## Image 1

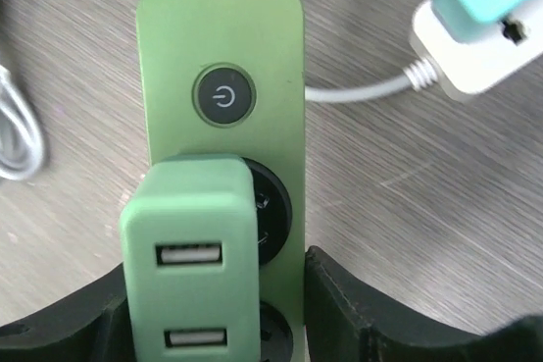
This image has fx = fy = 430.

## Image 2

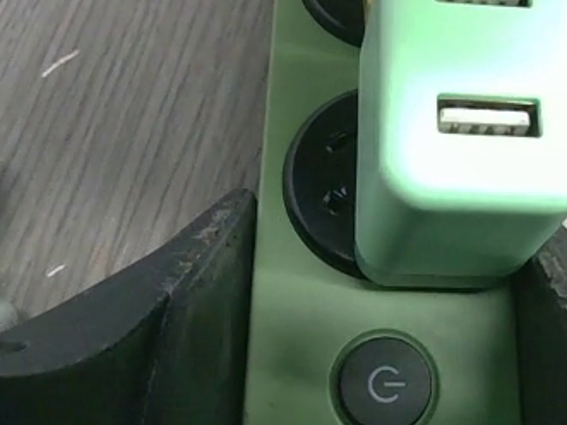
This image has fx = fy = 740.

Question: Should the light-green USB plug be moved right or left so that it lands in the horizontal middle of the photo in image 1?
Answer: right

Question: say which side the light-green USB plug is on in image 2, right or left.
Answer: right

